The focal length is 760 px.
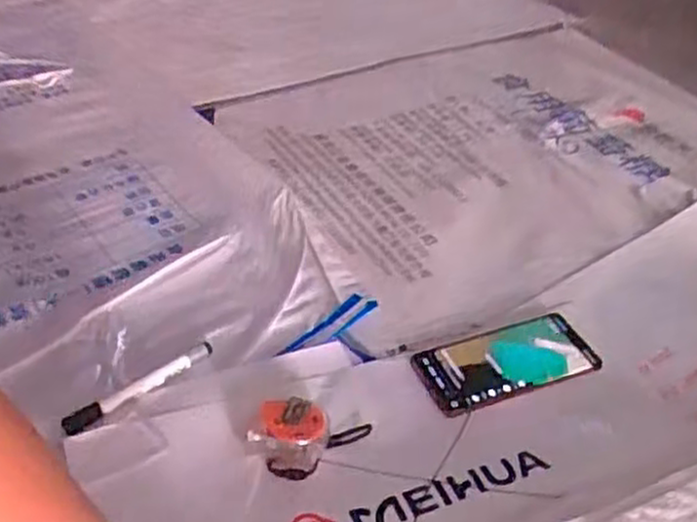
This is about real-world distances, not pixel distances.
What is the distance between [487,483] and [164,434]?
0.881ft

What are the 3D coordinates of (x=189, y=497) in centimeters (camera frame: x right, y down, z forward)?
(-12.5, 18.6, 59.4)

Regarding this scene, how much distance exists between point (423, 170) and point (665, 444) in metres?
0.47

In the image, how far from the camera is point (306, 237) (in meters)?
0.84

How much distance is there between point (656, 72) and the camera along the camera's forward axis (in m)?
1.16

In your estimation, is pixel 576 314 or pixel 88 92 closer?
pixel 576 314

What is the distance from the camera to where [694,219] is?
0.92m

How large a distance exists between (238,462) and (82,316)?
23.7 cm

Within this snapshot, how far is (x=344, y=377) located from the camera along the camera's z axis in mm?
702

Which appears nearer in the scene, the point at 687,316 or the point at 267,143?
the point at 687,316

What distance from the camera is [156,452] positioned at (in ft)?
2.02

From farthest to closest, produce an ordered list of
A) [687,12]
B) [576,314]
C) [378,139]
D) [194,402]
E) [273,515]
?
[687,12]
[378,139]
[576,314]
[194,402]
[273,515]

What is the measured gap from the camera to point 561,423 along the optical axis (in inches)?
26.63

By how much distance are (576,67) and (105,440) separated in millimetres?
890

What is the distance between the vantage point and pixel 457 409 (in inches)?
26.78

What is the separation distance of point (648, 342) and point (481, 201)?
11.03 inches

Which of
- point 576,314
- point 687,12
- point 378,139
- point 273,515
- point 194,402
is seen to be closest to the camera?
point 273,515

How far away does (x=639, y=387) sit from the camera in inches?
28.30

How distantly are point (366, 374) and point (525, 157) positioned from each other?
1.459 feet

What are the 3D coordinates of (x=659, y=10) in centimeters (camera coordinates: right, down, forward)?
(49.2, -39.8, 123.4)

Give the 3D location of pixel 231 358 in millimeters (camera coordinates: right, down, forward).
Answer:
(-109, 91, 701)

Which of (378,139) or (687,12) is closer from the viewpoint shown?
(378,139)

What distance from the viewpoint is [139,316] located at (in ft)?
2.42
